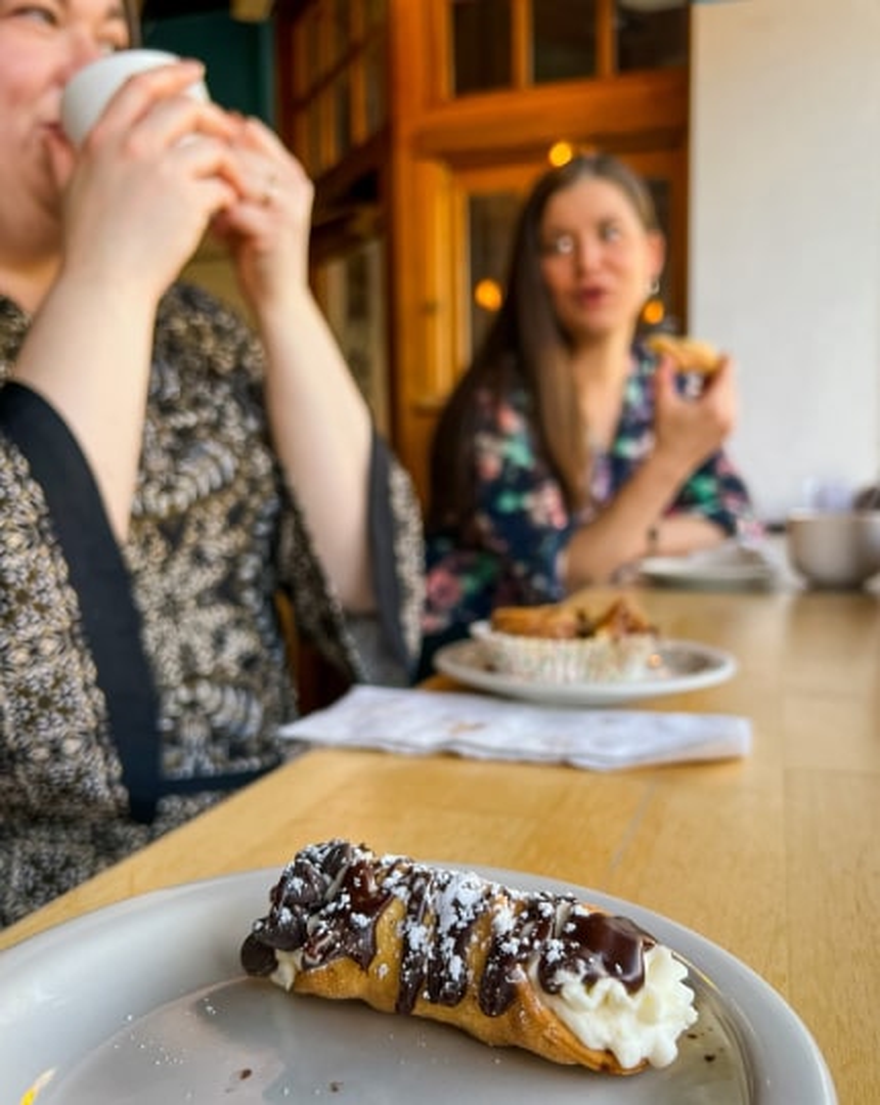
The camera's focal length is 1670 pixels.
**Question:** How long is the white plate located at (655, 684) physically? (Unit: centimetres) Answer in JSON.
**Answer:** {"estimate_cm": 17}

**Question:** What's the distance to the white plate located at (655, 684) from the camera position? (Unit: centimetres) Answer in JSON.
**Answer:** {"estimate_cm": 91}

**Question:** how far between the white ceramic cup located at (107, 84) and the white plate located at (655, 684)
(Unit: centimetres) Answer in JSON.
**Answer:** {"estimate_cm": 47}

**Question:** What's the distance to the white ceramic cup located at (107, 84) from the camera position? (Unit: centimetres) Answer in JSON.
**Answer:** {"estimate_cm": 97}

